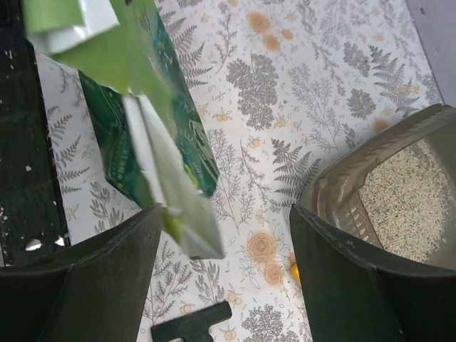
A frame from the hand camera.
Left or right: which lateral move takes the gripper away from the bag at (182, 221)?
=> Right
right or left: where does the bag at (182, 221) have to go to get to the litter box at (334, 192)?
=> Right
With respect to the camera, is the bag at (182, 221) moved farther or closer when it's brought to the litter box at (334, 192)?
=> Farther
